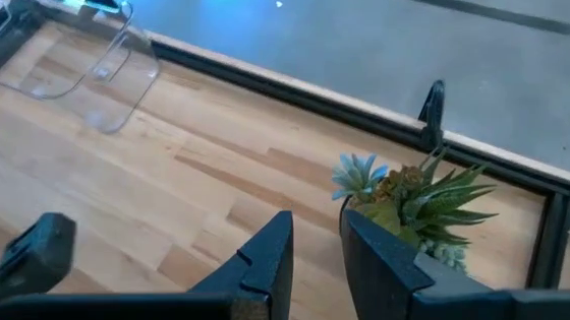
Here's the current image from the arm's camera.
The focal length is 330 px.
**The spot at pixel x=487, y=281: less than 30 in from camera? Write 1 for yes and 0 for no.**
1

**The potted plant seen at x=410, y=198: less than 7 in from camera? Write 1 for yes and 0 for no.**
0

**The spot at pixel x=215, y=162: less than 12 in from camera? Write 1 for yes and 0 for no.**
0

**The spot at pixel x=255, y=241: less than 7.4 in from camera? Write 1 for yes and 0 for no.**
1

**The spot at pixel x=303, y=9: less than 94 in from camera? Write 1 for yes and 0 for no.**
1

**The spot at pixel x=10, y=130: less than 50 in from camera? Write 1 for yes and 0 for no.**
1

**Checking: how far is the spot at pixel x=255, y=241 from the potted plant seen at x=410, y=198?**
About 9.7 in.

